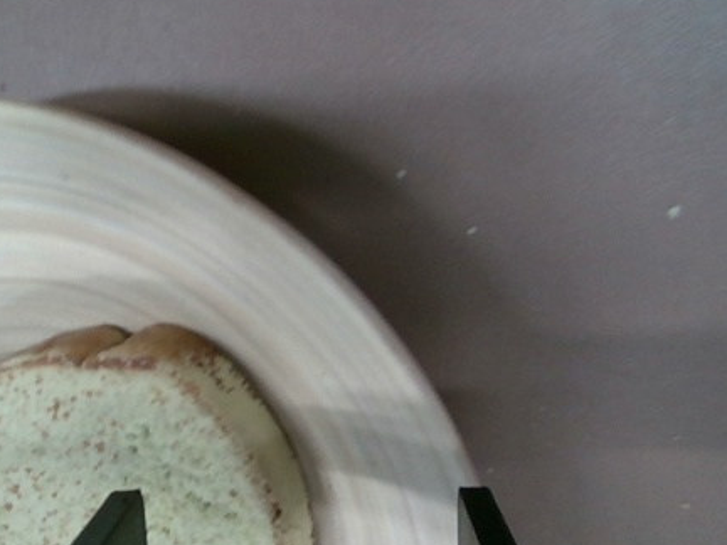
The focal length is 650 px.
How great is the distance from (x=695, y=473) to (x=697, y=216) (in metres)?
0.080

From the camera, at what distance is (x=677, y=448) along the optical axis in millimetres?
199

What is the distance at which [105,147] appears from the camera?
0.160 meters

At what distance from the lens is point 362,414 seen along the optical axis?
0.175 meters

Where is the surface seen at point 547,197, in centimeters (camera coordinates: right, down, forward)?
(5.2, -2.1, 18.6)

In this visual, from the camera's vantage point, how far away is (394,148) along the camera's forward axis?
190mm

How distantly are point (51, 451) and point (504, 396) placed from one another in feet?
0.470

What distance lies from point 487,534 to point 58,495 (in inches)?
5.75

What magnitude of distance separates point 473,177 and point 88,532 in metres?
0.132

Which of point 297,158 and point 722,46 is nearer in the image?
point 722,46

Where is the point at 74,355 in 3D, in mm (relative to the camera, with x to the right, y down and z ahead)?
(-86, 25, 190)

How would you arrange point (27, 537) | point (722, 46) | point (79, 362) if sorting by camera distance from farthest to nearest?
point (27, 537), point (79, 362), point (722, 46)

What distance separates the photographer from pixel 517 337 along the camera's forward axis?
0.653ft

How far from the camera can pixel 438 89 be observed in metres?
0.183

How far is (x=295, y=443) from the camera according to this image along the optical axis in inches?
7.62

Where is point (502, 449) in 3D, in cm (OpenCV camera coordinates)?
(4.5, 5.7, 21.1)

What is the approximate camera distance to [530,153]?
0.600ft

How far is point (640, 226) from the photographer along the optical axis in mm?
183

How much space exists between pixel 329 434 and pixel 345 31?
0.114m

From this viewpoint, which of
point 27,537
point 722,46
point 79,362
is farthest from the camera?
point 27,537

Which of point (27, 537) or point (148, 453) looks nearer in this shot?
point (148, 453)

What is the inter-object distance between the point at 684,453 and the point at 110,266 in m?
0.181
